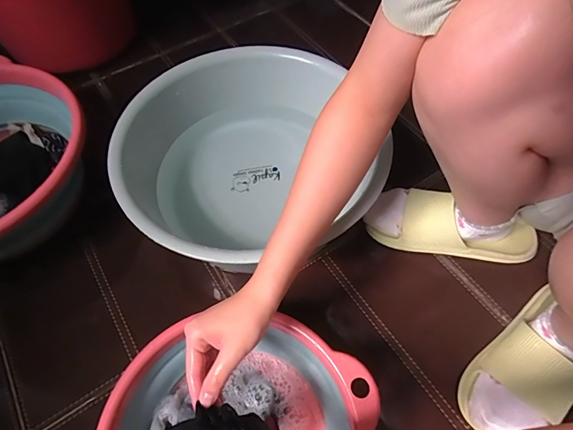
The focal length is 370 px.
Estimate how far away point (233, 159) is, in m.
0.52
